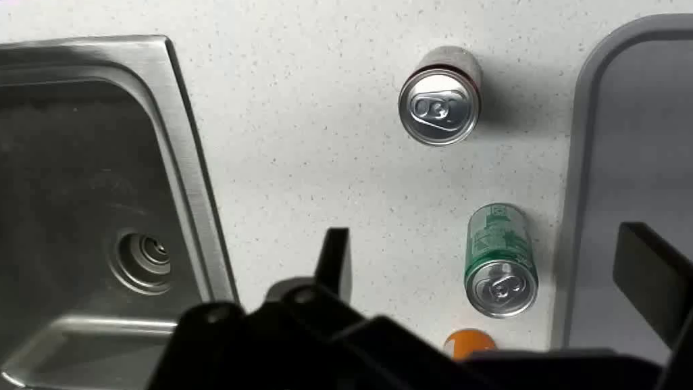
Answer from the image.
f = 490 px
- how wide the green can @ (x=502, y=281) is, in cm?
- 5.3 cm
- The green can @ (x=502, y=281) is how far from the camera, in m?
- 0.376 m
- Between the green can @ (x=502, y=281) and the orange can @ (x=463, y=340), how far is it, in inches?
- 6.1 in
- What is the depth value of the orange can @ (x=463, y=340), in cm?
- 50.6 cm
